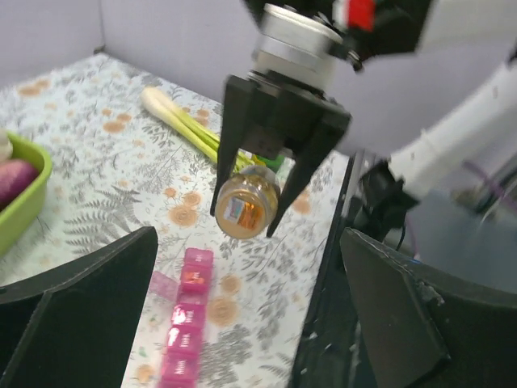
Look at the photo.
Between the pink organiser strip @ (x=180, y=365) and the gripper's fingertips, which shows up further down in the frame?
The pink organiser strip @ (x=180, y=365).

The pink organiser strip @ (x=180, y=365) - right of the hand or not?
No.

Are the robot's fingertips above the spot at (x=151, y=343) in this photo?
Yes.

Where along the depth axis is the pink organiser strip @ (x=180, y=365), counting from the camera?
Around 0.342 meters.

